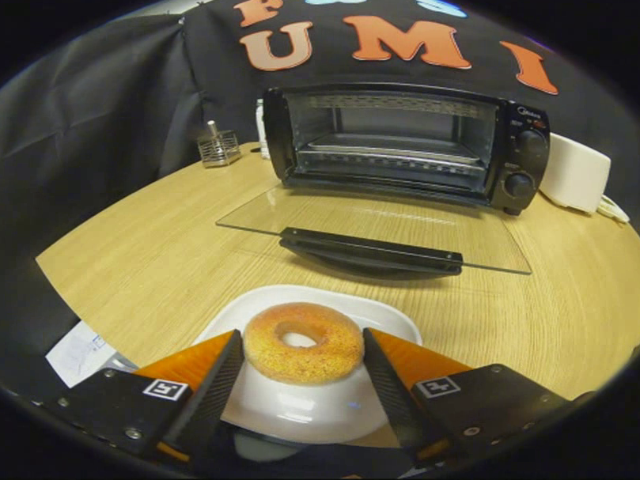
How far is the tabletop at (161, 253) located from the point at (459, 202)? Roughly is fine. Tell me briefly.

Close to 0.37 metres.

Tell me if the tabletop at (161, 253) is nearer to the camera than 0.14 metres.

nope

Tell me the distance from the viewpoint to the point at (170, 285). Roughly is fine. Tell me briefly.

The depth is 0.23 metres.

Tell me how far into the scene the point at (459, 202) sits, measured from the camera. Roughly is fine. Tell me briefly.

The point at (459, 202) sits about 0.28 metres away.

What's the depth of the point at (177, 95) in this frame? Roughly is fine. Tell me briefly.

Roughly 0.77 metres from the viewpoint.

Range to the point at (213, 217)? Roughly is fine. Tell me briefly.

The point at (213, 217) sits about 0.34 metres away.

Does the point at (334, 140) appear closer to the camera than the point at (436, 89) in this picture?

nope

Depth estimate for the point at (309, 200), please. Roughly is fine. Tell me briefly.

0.35 metres from the camera.

